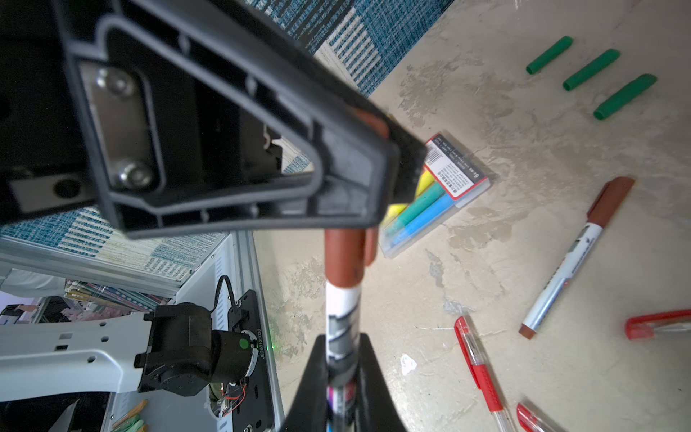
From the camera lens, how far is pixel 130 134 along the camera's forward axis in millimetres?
64

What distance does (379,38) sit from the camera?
1.580ft

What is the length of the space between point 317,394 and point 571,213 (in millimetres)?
259

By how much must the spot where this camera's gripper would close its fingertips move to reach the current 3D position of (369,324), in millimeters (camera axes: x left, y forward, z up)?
(-32, 191, -71)

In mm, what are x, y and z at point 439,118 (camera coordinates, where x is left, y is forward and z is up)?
(-139, 343, 125)

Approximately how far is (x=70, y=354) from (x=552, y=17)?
627 millimetres

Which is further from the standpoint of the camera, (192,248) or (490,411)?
(192,248)

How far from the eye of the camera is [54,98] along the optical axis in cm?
6.4

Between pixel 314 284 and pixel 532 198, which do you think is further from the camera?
pixel 314 284

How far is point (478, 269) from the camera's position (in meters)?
0.240

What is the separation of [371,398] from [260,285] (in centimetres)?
41.7

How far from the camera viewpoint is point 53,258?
1.602 feet

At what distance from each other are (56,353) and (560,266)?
452 mm

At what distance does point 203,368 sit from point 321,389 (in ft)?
1.000

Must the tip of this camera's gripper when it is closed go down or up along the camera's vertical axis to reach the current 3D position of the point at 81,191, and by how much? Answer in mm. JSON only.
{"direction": "up", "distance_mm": 57}

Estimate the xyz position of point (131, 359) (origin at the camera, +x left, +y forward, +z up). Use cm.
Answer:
(21.7, 25.1, -14.1)

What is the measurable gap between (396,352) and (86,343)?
311mm

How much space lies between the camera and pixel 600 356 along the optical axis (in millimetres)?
172

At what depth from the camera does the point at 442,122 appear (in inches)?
13.31

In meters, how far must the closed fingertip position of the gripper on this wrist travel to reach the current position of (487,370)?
0.177

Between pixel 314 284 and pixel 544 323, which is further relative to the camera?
pixel 314 284

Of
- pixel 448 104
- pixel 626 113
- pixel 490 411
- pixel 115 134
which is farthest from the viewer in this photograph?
pixel 448 104

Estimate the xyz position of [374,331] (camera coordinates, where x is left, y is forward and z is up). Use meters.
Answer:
(-0.038, 0.279, -0.126)

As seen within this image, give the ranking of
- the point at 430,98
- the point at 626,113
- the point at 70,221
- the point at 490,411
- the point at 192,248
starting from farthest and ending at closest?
the point at 192,248, the point at 70,221, the point at 430,98, the point at 626,113, the point at 490,411

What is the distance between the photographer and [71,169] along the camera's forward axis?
0.233ft

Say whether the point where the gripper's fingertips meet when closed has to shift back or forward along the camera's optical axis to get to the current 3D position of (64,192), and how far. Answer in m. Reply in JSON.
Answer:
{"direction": "back", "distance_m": 0.024}

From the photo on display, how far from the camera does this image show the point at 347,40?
464 mm
